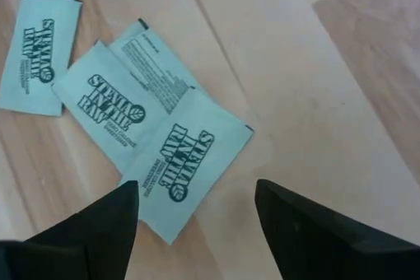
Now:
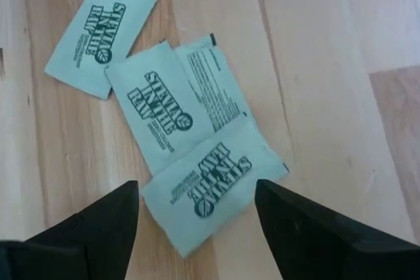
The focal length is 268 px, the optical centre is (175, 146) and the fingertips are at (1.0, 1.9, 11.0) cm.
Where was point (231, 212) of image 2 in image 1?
[205, 188]
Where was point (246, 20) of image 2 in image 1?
out of view
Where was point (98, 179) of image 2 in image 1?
[77, 195]
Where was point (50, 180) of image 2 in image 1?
[34, 208]
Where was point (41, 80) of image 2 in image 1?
out of view
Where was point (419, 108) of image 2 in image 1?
[375, 23]
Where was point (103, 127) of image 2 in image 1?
[66, 142]
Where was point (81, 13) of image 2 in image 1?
[16, 40]
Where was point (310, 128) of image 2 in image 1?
[263, 81]
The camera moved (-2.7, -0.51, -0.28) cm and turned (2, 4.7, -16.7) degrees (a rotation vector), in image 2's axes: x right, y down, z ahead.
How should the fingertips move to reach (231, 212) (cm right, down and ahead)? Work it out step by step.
In image 1: (205, 188)
Lens distortion: small
With the camera's turn undone = (205, 188) rotated by (-2, -4.7, 16.7) degrees = (169, 201)
Shift in x = 169 − 231 = -62 px
Pixels from centre = 169 − 175 = -6 px
Depth = (focal length × move right − pixels from centre × move ahead) / shift = (268 × (-2.7) − (-6) × (-0.28)) / (-62) = (-723.6 − 1.68) / (-62) = -725.28 / (-62) = 11.7 cm
Right of the camera = (x − centre x) × depth / focal length = (231 − 175) × 11.7 / 268 = 2.4 cm
Down from the camera = (y − centre y) × depth / focal length = (212 − 146) × 11.7 / 268 = 2.9 cm
From the fingertips = (right, down, depth) − fingertips = (2.4, 2.9, 11.7) − (1.0, 1.9, 11.0) = (1.4, 1.0, 0.7) cm
Is that point where the fingertips would close? maybe
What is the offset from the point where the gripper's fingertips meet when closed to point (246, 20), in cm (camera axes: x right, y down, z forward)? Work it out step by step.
In image 1: out of view, so can't triangulate
Depth by eye ≈ 13.1 cm
Right of the camera = (x − centre x) × depth / focal length = (246 − 175) × 13.1 / 268 = 3.5 cm
Down from the camera = (y − centre y) × depth / focal length = (20 − 146) × 13.1 / 268 = -6.2 cm
From the fingertips = (right, down, depth) − fingertips = (3.5, -6.2, 13.1) − (1.0, 1.9, 11.0) = (2.5, -8.1, 2.1) cm
Is that point where the fingertips would close? no
